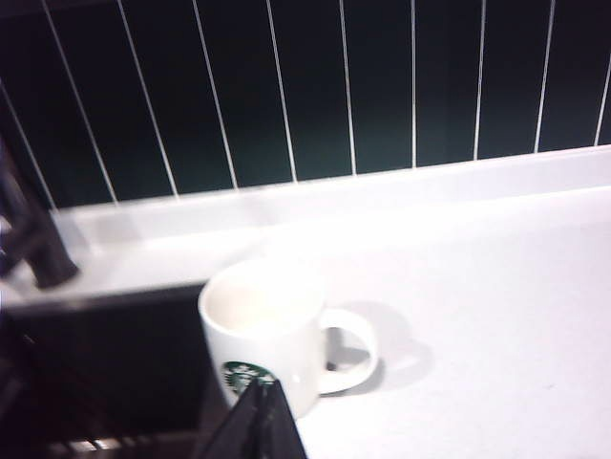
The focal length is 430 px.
<question>Is the mug within a radius of 190 mm around the gripper fingertips? (yes/no)</question>
<answer>no</answer>
